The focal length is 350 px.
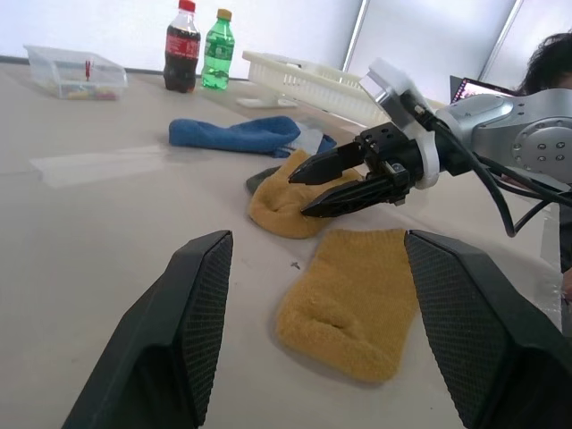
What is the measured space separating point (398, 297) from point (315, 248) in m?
0.079

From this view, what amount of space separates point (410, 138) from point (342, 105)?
0.927ft

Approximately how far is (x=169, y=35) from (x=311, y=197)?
50.1cm

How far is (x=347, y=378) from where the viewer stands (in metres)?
0.188

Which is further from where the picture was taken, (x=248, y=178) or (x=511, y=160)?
(x=248, y=178)

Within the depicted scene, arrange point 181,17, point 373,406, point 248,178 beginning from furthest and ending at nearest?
point 181,17, point 248,178, point 373,406

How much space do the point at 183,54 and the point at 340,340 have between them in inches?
24.93

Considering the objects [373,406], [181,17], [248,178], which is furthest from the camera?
[181,17]

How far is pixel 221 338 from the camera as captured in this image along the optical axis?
0.283 feet

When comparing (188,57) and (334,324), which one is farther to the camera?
(188,57)

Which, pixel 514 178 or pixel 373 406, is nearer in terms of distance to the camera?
pixel 373 406

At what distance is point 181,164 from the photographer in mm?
387

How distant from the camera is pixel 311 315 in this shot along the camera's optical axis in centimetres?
20.9

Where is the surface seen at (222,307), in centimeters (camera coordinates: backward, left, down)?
(-9.0, 1.6, 2.2)

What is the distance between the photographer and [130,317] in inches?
2.58

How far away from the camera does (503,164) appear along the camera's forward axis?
0.296m

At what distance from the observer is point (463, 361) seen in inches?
2.84

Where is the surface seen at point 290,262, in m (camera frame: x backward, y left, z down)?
(-0.273, -0.002, 0.033)

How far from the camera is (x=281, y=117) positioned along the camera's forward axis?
1.669ft

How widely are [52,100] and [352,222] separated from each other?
1.418 ft

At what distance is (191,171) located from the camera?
1.238 feet

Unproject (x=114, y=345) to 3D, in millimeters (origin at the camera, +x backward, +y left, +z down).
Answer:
(-61, 30, 22)

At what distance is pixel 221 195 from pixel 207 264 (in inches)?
10.77
